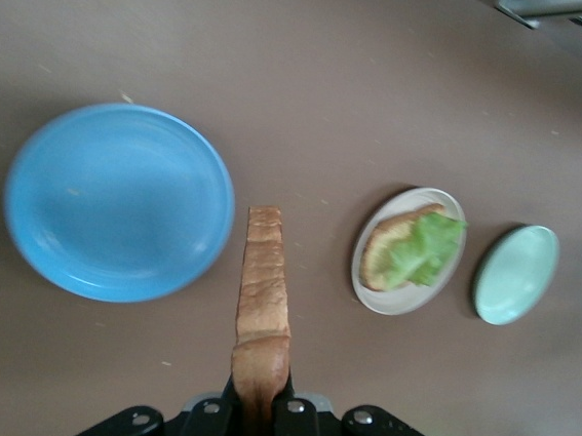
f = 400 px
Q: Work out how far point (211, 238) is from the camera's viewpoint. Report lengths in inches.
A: 17.0 inches.
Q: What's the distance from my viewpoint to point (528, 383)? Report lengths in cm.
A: 95.2 centimeters.
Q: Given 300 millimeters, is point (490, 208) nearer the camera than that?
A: No.
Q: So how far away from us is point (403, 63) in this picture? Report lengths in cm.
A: 48.3 centimeters.
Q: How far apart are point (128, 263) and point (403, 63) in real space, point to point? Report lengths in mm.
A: 392 millimeters.
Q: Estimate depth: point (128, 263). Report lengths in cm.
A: 41.3 centimeters.
